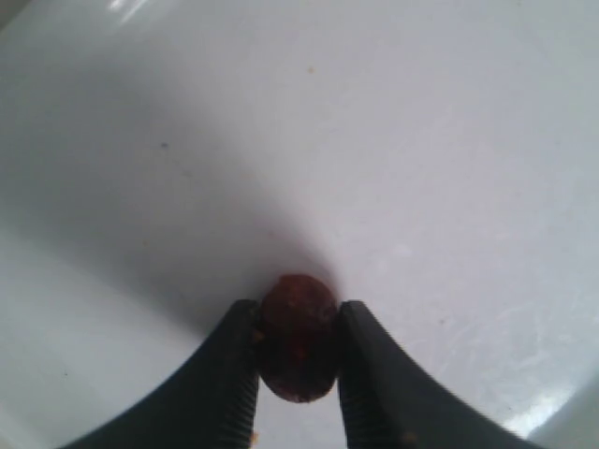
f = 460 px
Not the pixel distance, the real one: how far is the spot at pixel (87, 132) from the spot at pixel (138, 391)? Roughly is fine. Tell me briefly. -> approx 71 mm
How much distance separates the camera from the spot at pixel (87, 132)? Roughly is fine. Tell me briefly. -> Looks like 118 mm.
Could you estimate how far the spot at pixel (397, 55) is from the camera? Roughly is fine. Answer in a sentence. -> The spot at pixel (397, 55) sits about 122 mm away.
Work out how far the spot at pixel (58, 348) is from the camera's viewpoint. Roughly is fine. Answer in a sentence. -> The spot at pixel (58, 348) sits about 124 mm away.
